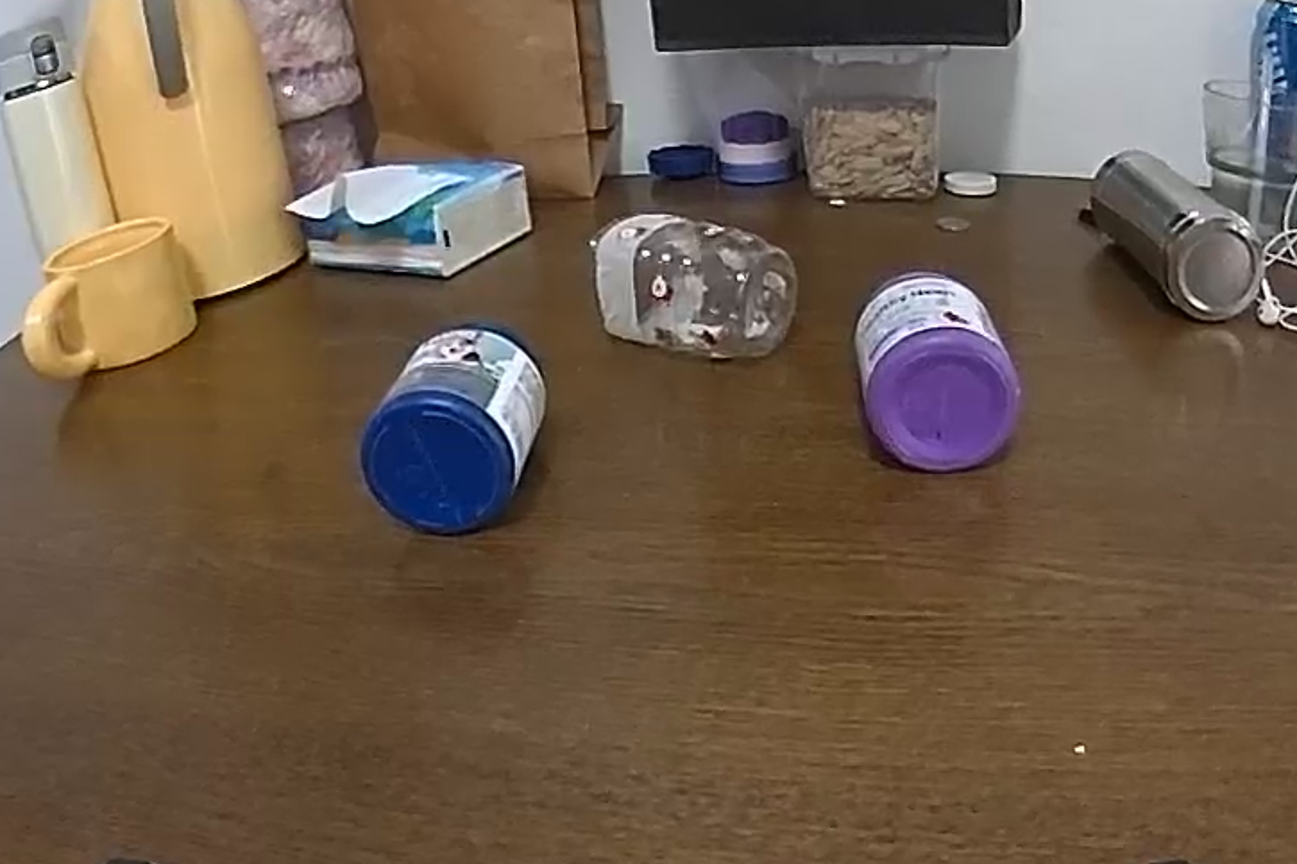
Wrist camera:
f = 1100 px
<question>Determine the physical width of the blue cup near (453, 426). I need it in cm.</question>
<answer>6.3 cm.</answer>
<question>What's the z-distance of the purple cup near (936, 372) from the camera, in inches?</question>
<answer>16.4 in.</answer>
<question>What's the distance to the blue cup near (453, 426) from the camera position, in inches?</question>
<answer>16.0 in.</answer>
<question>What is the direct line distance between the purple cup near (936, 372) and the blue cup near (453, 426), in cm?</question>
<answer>18.7 cm.</answer>
